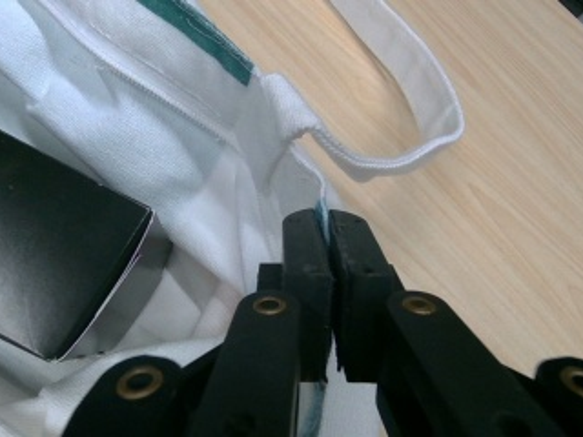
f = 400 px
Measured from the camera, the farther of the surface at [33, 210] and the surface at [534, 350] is the surface at [534, 350].
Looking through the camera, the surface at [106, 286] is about 0.109 metres away.
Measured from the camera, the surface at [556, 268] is 0.210 metres away.
